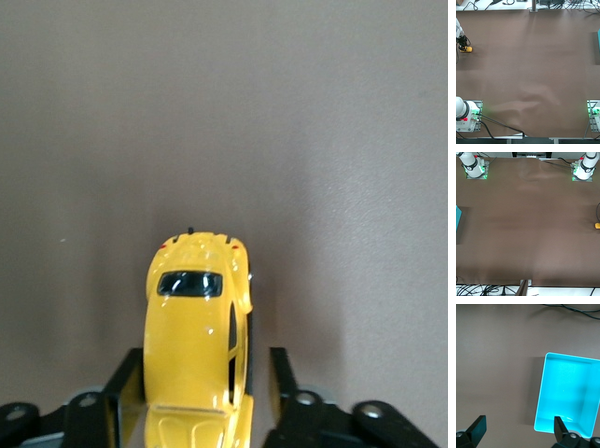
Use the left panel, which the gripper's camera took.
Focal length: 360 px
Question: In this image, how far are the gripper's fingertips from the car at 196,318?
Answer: About 4.8 cm from the car at 196,318.

